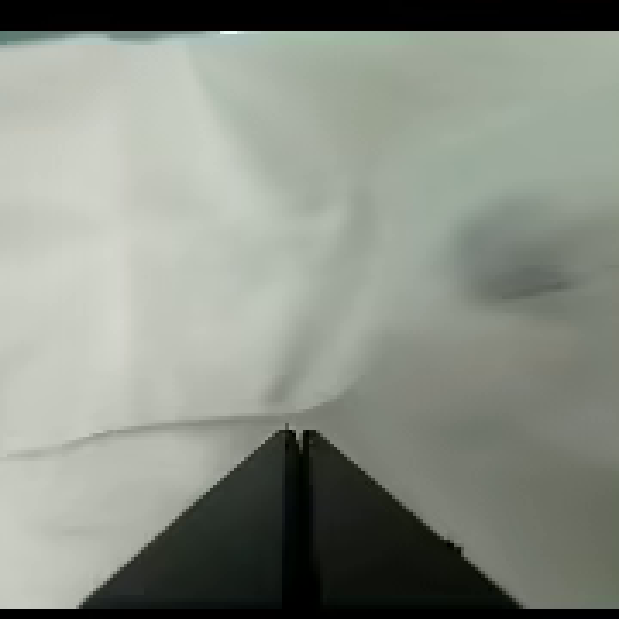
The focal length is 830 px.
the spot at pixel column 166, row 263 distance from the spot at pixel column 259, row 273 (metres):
0.039
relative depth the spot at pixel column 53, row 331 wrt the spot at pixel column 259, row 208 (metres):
-0.045
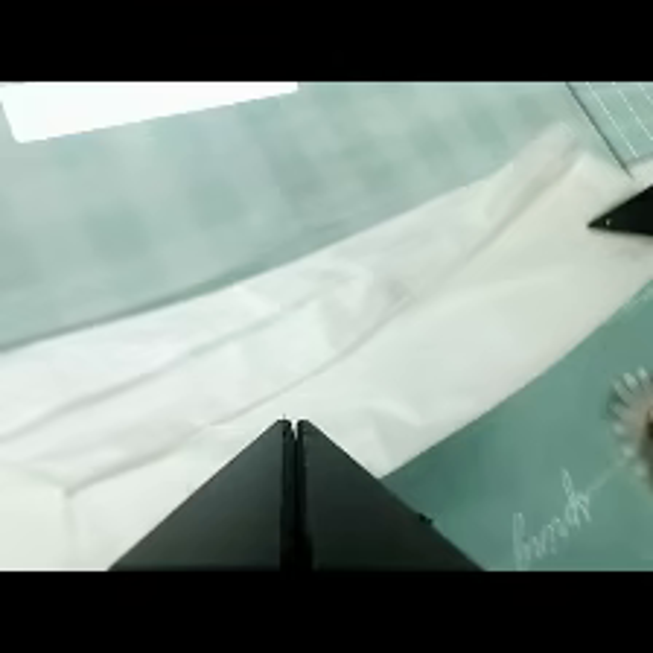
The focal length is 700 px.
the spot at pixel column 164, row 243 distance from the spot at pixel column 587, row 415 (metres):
0.368
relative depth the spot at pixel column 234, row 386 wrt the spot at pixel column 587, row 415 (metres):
-0.118
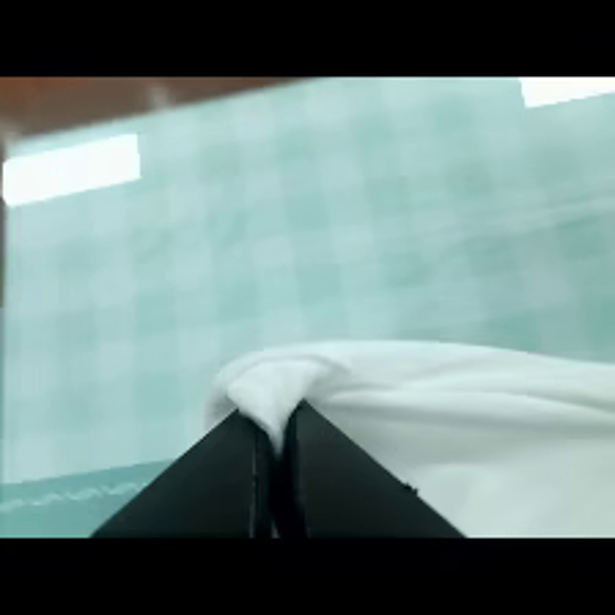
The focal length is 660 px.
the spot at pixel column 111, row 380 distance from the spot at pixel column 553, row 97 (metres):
0.474
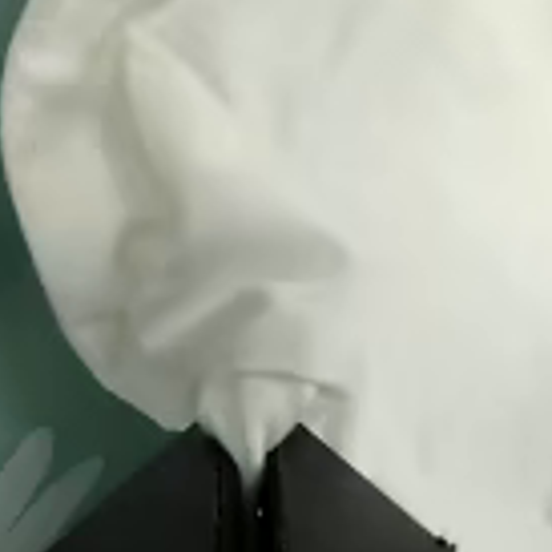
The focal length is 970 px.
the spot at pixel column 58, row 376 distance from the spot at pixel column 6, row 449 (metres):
0.019
